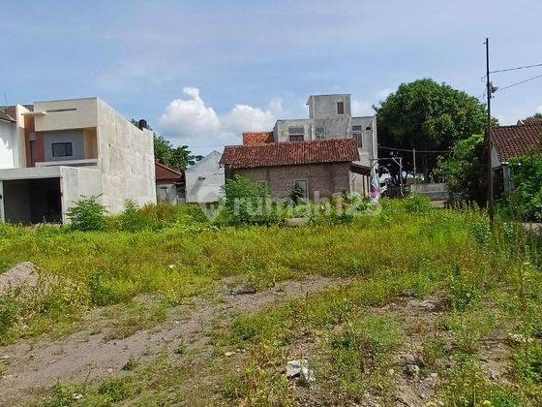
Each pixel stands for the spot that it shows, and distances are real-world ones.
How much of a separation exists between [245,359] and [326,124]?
35.1m

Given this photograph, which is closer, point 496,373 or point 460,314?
point 496,373

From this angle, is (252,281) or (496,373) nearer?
(496,373)

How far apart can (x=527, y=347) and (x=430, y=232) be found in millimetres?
6153

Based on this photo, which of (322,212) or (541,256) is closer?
(541,256)

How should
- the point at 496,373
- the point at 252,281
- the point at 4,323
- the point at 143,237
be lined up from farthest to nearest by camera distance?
1. the point at 143,237
2. the point at 252,281
3. the point at 4,323
4. the point at 496,373

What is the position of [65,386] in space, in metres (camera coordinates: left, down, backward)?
(1.84, 1.64, -4.19)

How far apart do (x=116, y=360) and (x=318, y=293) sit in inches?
114

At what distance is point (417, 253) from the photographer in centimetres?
835

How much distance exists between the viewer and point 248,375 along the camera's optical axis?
3723 millimetres

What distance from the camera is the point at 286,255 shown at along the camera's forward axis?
9221 mm

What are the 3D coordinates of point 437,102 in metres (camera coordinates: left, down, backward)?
(-12.68, -7.68, -34.26)

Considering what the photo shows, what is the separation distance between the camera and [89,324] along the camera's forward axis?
6.32m

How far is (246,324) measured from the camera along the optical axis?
17.5ft

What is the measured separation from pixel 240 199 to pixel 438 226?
633 cm

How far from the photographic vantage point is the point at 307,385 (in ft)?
12.1

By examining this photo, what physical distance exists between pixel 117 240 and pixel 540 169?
13311 mm

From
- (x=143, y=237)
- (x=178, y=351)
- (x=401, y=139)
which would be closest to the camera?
(x=178, y=351)

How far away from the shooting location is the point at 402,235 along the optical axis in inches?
397

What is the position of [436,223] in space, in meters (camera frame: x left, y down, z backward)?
(-4.04, 0.48, -10.97)

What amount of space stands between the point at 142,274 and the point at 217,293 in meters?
1.80

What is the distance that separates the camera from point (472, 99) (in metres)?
35.1

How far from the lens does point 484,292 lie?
6052mm
